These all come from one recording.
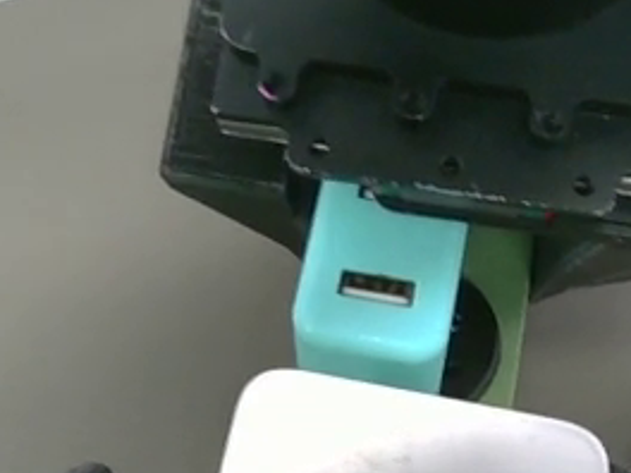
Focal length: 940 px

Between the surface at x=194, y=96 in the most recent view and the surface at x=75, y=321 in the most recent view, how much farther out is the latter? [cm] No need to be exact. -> It's 7 cm deeper.
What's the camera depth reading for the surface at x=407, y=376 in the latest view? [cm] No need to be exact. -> 15 cm.
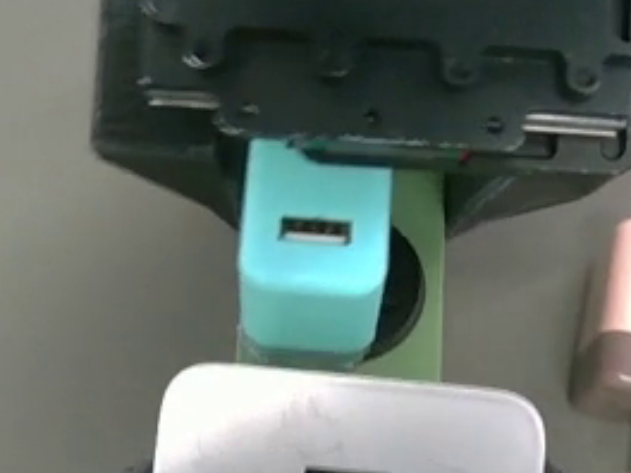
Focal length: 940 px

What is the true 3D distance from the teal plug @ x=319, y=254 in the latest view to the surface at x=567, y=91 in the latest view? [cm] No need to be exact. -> Roughly 5 cm in a straight line.
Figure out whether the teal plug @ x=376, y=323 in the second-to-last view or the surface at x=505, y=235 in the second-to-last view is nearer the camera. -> That would be the teal plug @ x=376, y=323 in the second-to-last view.
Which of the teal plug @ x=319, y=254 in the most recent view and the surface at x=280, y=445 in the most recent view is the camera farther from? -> Farther: the teal plug @ x=319, y=254 in the most recent view
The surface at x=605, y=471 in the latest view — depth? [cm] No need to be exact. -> Close to 22 cm.
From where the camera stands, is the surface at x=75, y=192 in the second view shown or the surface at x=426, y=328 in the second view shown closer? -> I'd say the surface at x=426, y=328 in the second view shown.
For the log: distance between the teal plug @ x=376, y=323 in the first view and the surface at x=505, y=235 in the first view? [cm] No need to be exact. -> Straight line: 6 cm.
